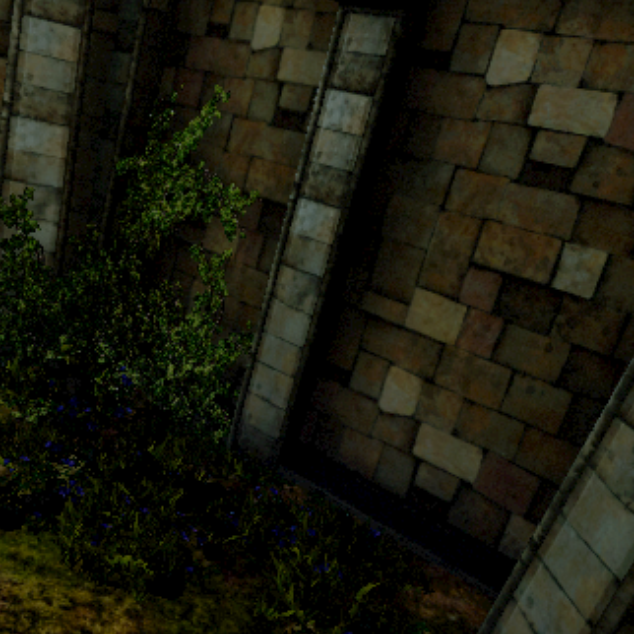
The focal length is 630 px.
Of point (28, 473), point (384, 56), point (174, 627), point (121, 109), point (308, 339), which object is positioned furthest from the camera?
point (121, 109)

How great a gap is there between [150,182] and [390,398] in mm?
4371

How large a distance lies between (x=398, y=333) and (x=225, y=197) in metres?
2.88

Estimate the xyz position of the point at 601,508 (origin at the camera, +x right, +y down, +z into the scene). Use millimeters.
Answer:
(1891, 1287, 4271)

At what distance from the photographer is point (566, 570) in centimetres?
440

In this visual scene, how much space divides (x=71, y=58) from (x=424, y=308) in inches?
209

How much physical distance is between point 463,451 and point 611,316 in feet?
6.32

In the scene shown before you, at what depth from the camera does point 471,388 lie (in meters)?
6.44

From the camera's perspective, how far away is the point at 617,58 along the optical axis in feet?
18.8

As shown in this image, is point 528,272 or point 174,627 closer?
point 174,627

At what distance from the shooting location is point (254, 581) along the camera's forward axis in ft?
17.6

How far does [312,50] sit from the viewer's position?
7379 mm

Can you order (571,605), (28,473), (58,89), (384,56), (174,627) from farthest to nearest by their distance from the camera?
1. (58,89)
2. (384,56)
3. (28,473)
4. (174,627)
5. (571,605)

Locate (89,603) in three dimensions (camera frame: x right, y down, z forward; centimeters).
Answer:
(-175, 221, 469)

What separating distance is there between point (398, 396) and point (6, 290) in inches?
202

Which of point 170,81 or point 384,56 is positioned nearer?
point 384,56

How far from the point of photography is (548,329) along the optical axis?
19.9 ft

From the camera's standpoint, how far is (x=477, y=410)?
641 cm

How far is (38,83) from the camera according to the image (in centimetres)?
773

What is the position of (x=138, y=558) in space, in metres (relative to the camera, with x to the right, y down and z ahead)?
(-1.47, 1.99, 5.06)

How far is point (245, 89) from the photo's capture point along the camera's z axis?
790cm

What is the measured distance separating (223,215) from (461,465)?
13.4 ft

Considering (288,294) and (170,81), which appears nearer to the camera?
(288,294)
